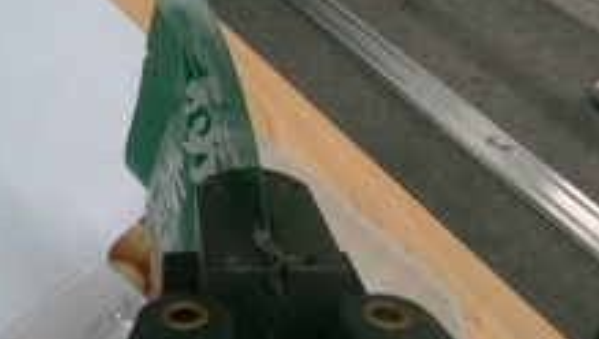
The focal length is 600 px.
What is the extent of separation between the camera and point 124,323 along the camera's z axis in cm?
30.3

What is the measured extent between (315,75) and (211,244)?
3.898 ft

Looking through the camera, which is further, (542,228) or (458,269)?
(542,228)

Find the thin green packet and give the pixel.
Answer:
(187, 116)

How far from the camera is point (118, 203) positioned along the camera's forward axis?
0.349 m

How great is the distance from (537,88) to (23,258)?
1.193m

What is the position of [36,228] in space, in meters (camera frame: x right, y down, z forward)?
(-0.155, 0.035, 0.330)

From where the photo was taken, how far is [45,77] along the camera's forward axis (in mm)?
384

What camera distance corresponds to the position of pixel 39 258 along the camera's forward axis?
12.65 inches

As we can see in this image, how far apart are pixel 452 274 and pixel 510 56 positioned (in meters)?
1.067

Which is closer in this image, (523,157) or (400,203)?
(400,203)

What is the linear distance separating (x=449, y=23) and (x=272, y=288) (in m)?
1.371

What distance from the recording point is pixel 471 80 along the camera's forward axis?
1.298 metres

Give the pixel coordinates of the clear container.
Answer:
(69, 332)

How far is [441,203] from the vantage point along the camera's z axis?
1.150m

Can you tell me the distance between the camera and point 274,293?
0.080m

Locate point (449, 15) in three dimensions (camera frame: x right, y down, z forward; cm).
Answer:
(31.9, -33.7, 138.4)

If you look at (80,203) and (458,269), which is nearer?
(80,203)

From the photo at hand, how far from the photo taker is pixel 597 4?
1457 mm
